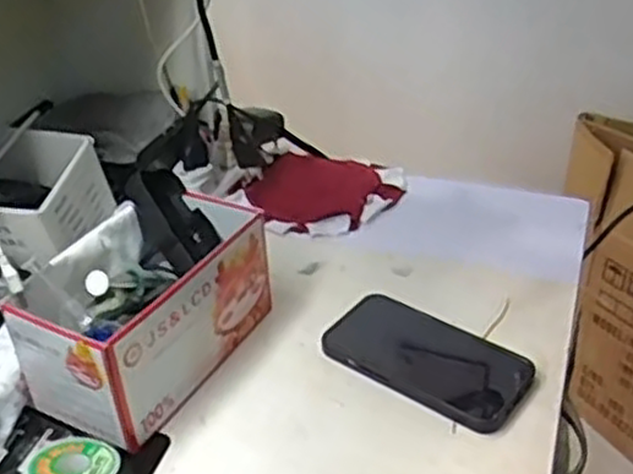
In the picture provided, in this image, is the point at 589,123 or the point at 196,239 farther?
the point at 589,123

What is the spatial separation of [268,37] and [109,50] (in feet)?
2.638

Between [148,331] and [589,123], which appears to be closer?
[148,331]

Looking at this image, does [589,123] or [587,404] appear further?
[587,404]

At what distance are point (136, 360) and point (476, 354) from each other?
0.803 ft

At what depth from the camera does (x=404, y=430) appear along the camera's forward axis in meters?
0.549

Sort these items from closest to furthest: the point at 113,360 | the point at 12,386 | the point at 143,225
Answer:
1. the point at 113,360
2. the point at 12,386
3. the point at 143,225

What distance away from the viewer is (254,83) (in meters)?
1.839

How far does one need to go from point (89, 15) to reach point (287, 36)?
81.3 cm

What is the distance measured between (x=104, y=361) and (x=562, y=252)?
1.383 ft

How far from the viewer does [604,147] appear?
1285mm

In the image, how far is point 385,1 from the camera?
142.8 centimetres

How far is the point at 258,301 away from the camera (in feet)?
2.106

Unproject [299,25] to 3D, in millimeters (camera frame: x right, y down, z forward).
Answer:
(-34, -423, 1589)

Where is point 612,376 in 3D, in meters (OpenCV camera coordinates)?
(0.524, 0.247, 1.397)

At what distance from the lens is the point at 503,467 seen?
0.516 meters

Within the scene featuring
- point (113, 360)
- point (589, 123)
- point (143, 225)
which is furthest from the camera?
point (589, 123)

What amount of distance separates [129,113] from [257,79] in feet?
3.250

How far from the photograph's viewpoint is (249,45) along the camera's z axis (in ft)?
5.672

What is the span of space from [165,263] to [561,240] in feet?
1.173

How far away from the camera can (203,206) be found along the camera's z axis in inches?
25.47

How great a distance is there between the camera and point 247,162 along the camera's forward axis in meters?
0.788

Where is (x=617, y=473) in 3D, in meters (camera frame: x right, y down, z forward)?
(0.529, 0.415, 1.392)
